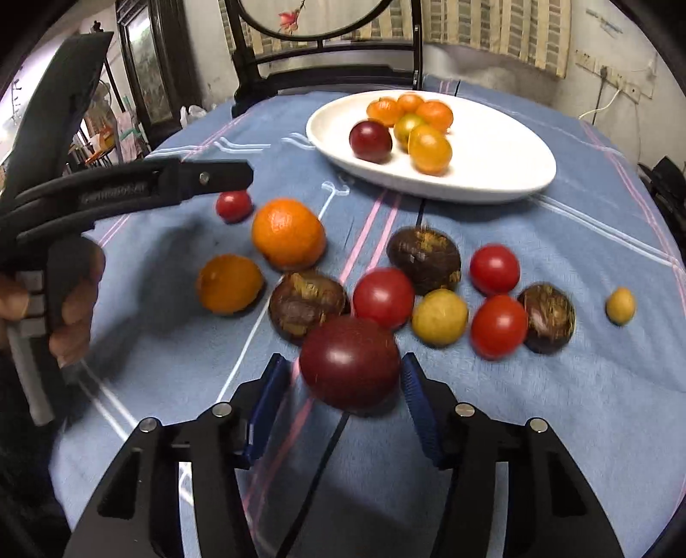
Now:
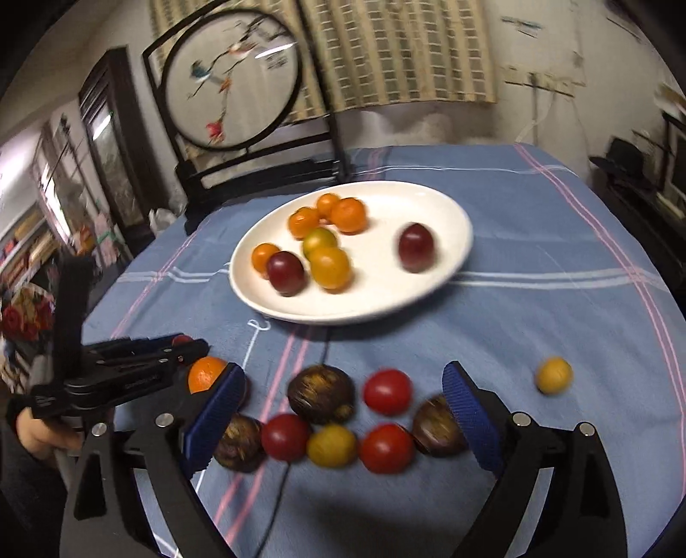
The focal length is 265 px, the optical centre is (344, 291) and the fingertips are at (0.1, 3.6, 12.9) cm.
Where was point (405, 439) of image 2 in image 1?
[523, 319]
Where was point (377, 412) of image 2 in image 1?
[486, 286]
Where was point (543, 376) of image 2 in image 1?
[615, 302]
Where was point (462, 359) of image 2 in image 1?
[548, 262]
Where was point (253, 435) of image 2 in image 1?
[337, 296]
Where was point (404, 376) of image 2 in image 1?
[513, 256]
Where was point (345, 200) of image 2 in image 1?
[432, 102]
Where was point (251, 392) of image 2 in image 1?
[328, 250]
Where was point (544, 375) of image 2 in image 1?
[615, 302]
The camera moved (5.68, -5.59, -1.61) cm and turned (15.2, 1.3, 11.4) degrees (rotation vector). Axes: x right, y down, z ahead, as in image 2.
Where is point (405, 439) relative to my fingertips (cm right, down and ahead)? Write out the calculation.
In image 1: (523, 319)
Lens distortion: too large to triangulate
Estimated depth: about 12.1 cm
Right of the camera: about 3.2 cm
Down from the camera: about 7.8 cm
Offset = (right, down, depth) - fingertips = (3.2, 7.8, 12.1) - (0.1, 3.6, 12.9) = (3.1, 4.2, -0.8) cm
Would closing now pinch that exact spot? no
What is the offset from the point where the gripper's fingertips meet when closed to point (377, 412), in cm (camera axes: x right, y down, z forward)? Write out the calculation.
In image 1: (486, 286)
Lens distortion: too large to triangulate
Estimated depth: about 14.7 cm
Right of the camera: about 2.0 cm
Down from the camera: about 7.2 cm
Offset = (right, down, depth) - fingertips = (2.0, 7.2, 14.7) - (0.1, 3.6, 12.9) = (1.9, 3.6, 1.8) cm
Would closing now pinch that exact spot? no
